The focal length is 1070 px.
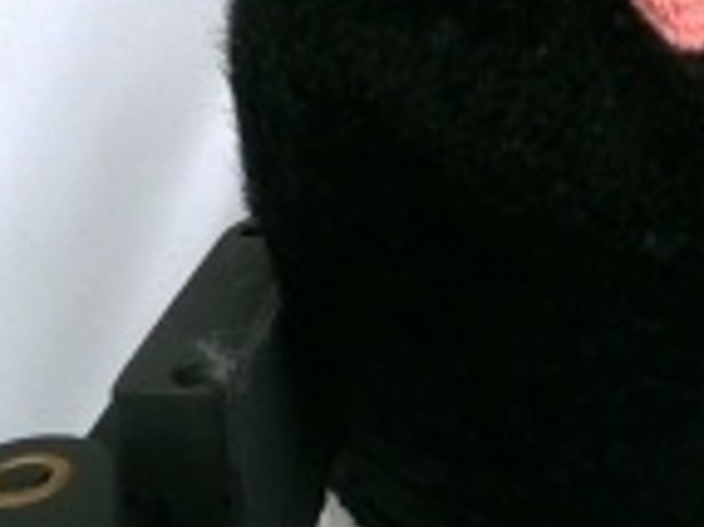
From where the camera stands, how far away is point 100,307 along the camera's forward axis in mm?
203

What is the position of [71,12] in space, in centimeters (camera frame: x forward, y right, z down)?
(22.5, -5.6, -5.1)

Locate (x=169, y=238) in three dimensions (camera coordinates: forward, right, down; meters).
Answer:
(0.206, -0.033, -0.005)

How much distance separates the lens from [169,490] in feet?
0.239

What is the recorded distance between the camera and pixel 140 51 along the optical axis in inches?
8.69

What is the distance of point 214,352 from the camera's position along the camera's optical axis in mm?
76

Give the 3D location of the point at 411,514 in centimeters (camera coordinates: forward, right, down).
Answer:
(9.1, 0.5, 2.1)

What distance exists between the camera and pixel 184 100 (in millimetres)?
216

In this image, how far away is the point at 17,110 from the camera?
8.57 inches

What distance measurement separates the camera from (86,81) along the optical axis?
0.219 m

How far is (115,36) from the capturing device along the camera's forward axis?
22.2 cm

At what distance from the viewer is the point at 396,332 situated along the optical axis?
0.073 m
